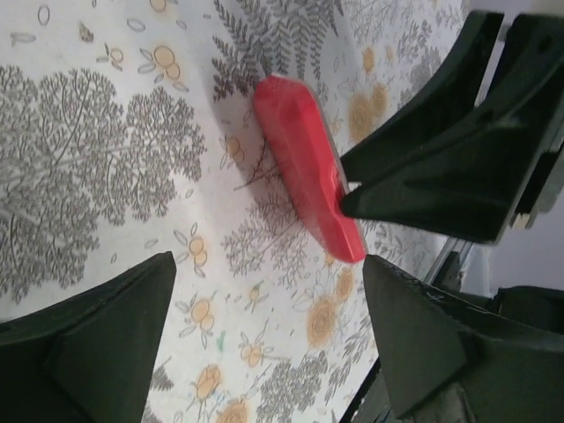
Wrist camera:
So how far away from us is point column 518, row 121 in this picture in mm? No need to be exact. 176
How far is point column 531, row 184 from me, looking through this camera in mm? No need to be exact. 191
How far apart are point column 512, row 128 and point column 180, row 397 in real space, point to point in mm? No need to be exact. 215
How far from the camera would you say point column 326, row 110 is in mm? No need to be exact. 291
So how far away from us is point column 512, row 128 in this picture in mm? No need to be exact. 178
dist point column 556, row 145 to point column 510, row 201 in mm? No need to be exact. 31
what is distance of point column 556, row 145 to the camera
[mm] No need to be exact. 175
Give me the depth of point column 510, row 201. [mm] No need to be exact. 186
